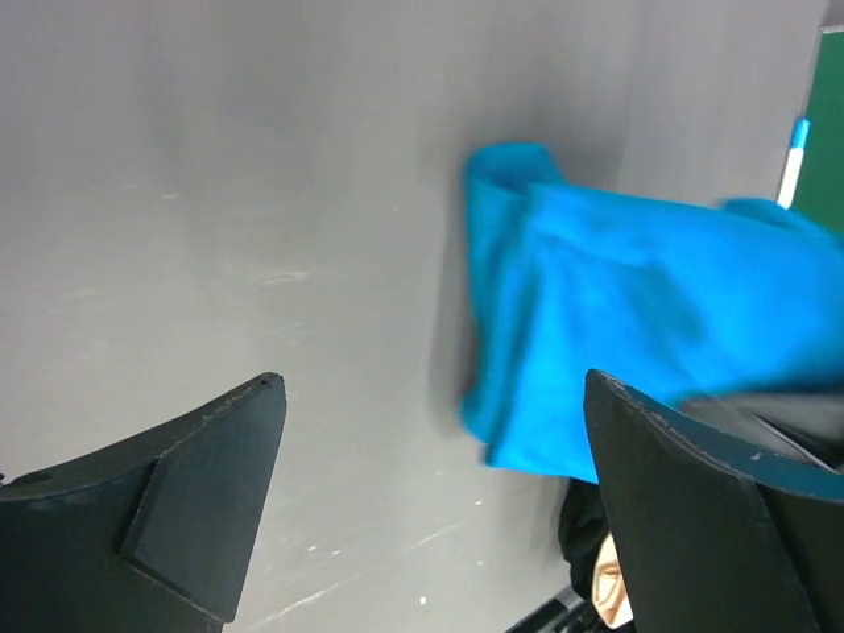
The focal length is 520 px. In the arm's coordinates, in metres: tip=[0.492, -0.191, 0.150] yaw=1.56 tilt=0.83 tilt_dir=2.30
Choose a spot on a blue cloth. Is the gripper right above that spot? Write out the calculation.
Blue cloth: pixel (683, 300)
Spot straight below the gripper: (265, 287)
Error right in the picture: about 0.171 m
Error up in the picture: about -0.012 m
Picture right, in the arm's axes = (cos(yaw), sin(yaw)) = (cos(1.56), sin(1.56)) = (0.011, 1.000)
Picture up, in the arm's axes = (-sin(yaw), cos(yaw)) = (-1.000, 0.011)
Move = error right * picture right + error up * picture up = 0.171 * (0.011, 1.000) + (-0.012) * (-1.000, 0.011) = (0.014, 0.171) m
New position = tip + move = (0.492, -0.191) + (0.014, 0.171) = (0.506, -0.020) m
Length of the move = sqrt(0.014^2 + 0.171^2) = 0.172 m
Lined up (within 0.02 m)? 0.172 >= 0.02, so no
